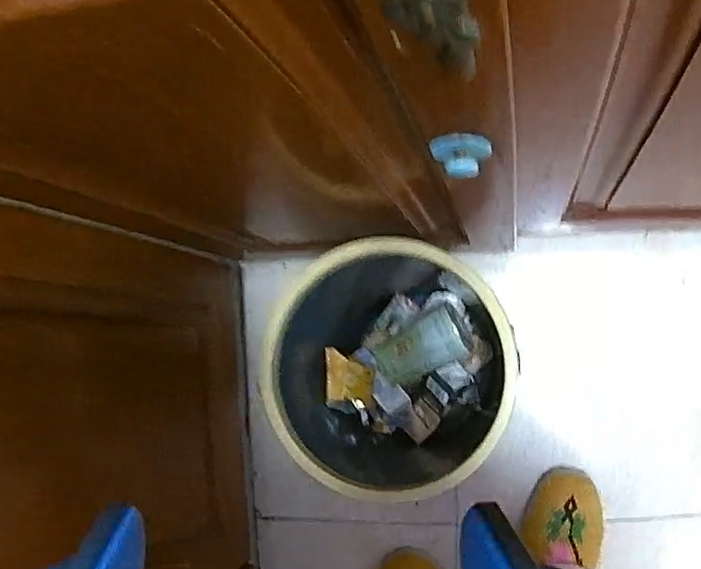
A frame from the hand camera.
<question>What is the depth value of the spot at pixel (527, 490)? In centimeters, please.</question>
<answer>roughly 66.7 cm</answer>
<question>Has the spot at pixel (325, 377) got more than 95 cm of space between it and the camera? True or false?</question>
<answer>false</answer>
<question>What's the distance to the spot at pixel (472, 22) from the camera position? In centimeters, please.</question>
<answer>roughly 19.1 cm</answer>
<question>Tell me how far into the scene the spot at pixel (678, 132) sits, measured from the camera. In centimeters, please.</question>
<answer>roughly 33.2 cm</answer>
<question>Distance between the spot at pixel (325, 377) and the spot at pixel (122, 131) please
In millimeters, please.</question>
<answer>roughly 410 mm</answer>
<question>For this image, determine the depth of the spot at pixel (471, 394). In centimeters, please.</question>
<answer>roughly 67.4 cm</answer>
